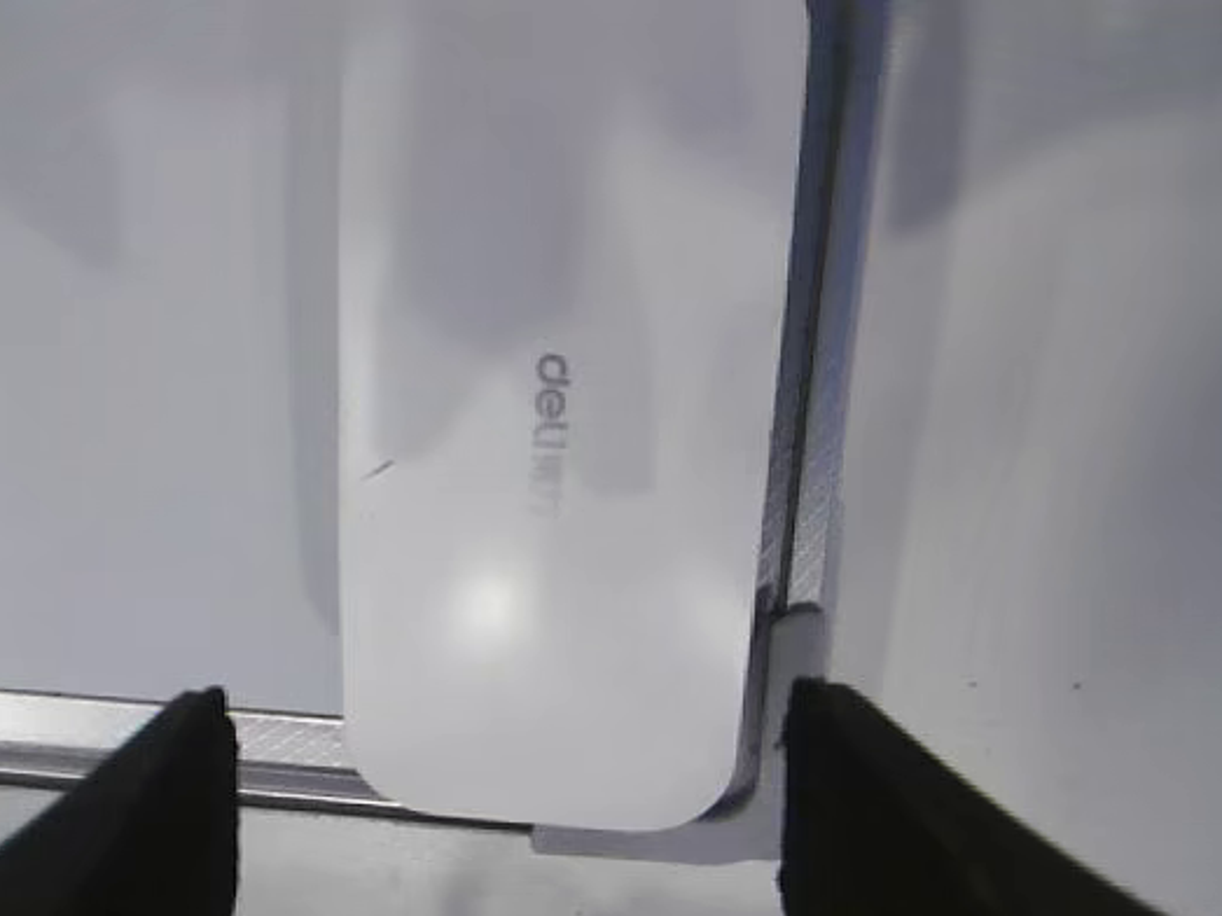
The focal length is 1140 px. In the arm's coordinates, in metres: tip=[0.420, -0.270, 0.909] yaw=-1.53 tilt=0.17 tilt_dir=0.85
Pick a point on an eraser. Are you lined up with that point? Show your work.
Eraser: at (557, 442)
Where the gripper would land: (536, 593)
Offset right in the image ≈ 0.003 m
Offset up in the image ≈ 0.022 m
Image right, in the arm's axes = (cos(yaw), sin(yaw)) = (cos(-1.53), sin(-1.53)) = (0.041, -0.999)
Image up, in the arm's axes = (-sin(yaw), cos(yaw)) = (0.999, 0.041)
Move = offset right × image right + offset up × image up = 0.003 × (0.041, -0.999) + 0.022 × (0.999, 0.041) = (0.022, -0.002) m
Goal = tip + move = (0.420, -0.270) + (0.022, -0.002) = (0.442, -0.272) m
Length of the move = √(0.022² + (-0.002)²) = 0.022 m
Lined up (within 0.02 m)? 0.022 ≥ 0.02, so no
